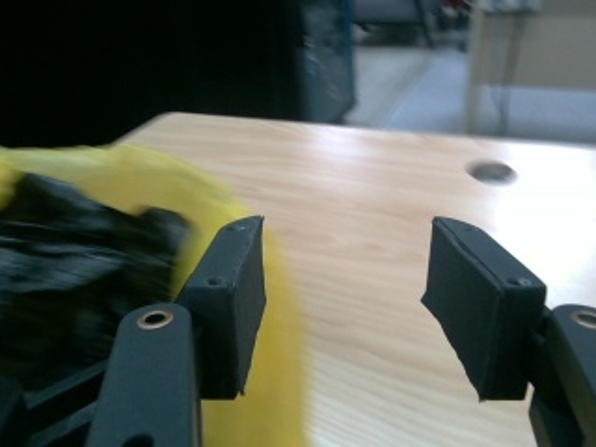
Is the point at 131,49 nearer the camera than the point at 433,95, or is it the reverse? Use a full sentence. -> Comparing the point at 131,49 and the point at 433,95, the smaller distance from the camera belongs to the point at 131,49.
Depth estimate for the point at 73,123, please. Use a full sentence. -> Measured from the camera, the point at 73,123 is 1.19 meters away.
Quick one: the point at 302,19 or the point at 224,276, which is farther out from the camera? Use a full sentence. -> Of the point at 224,276 and the point at 302,19, the camera is farther from the point at 302,19.
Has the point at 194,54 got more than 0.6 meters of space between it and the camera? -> Yes.
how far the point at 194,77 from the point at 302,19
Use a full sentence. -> From the point at 194,77 to the point at 302,19 it is 0.44 meters.
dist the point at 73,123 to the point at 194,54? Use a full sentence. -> The point at 73,123 and the point at 194,54 are 0.49 meters apart.
